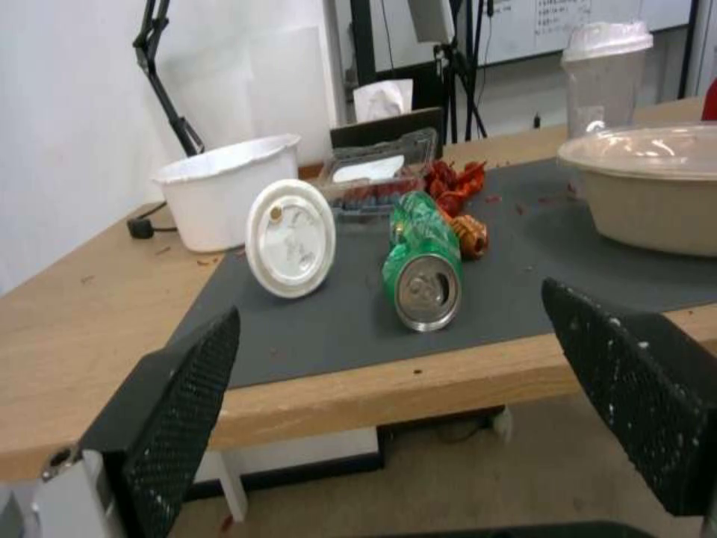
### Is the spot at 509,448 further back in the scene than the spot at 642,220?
Yes

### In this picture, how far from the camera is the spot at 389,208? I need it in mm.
516 millimeters

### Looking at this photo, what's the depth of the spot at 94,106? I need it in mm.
820 millimeters

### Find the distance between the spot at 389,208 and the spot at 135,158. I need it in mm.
680 millimeters

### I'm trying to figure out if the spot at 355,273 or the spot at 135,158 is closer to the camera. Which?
The spot at 355,273

